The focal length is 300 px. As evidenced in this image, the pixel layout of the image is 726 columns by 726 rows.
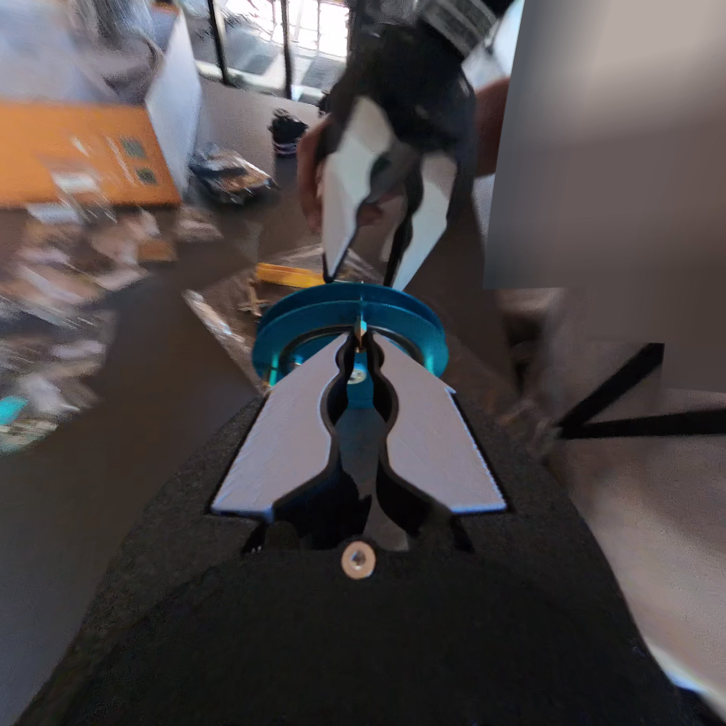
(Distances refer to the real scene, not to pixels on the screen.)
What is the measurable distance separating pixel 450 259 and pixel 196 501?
36.2 centimetres

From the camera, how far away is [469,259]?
0.37 metres

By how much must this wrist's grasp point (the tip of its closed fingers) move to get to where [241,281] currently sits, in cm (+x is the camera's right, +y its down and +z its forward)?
(-11.9, -6.5, 14.5)

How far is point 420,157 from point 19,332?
12.67 inches

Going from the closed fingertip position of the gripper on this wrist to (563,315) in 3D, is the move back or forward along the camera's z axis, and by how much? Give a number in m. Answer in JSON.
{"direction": "forward", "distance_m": 0.210}

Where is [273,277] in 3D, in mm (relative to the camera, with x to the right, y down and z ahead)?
(-85, -81, 289)

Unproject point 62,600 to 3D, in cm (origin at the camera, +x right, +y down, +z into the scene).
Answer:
(-16.3, 12.9, 16.5)

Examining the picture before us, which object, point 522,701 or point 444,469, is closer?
point 522,701

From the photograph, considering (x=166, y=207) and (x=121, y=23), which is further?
(x=121, y=23)

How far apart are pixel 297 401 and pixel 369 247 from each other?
29.8cm

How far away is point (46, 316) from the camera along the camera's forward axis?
0.802 feet

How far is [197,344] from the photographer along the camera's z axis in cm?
25.5

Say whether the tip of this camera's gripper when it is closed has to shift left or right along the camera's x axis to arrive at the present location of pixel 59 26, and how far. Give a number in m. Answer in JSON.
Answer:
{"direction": "left", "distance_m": 0.380}

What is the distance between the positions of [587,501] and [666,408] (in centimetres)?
10.8

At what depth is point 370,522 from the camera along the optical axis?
0.20 metres

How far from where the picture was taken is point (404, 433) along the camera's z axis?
8.1 centimetres

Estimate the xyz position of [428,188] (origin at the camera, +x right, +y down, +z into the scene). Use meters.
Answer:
(0.038, -0.102, 0.177)

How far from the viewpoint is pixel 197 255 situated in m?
0.30

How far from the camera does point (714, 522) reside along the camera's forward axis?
203 millimetres

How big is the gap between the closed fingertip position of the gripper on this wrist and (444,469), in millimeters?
92

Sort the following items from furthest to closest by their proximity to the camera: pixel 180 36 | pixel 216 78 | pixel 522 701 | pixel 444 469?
pixel 216 78, pixel 180 36, pixel 444 469, pixel 522 701

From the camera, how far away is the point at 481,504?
6.4cm

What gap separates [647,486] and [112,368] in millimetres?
426

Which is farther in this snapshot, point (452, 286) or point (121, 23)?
point (121, 23)

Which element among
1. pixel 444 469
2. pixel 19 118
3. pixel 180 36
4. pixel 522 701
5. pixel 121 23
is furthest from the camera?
pixel 180 36

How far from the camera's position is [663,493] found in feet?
0.75

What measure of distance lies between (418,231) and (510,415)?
6.90 inches
